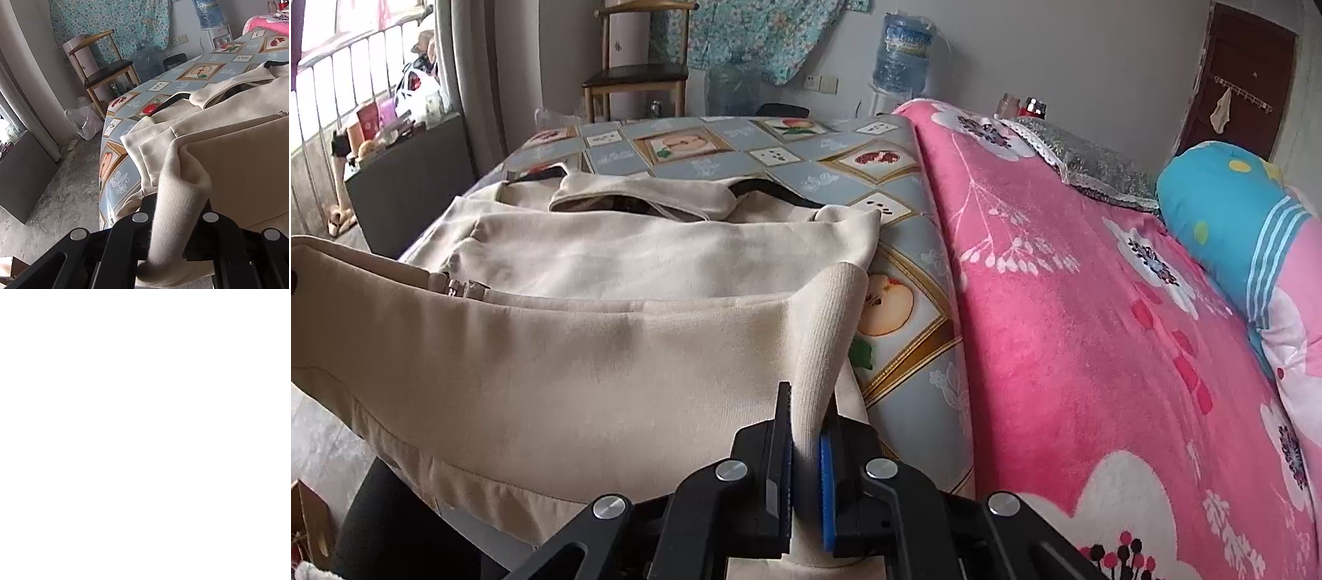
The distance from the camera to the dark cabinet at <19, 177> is 1.17 meters.
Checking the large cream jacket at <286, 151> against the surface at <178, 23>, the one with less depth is the large cream jacket at <286, 151>.
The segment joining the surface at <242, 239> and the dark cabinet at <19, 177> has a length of 1.45 meters.
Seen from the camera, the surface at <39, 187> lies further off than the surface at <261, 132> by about 1.18 meters.
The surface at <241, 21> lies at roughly 1.72 meters from the camera.
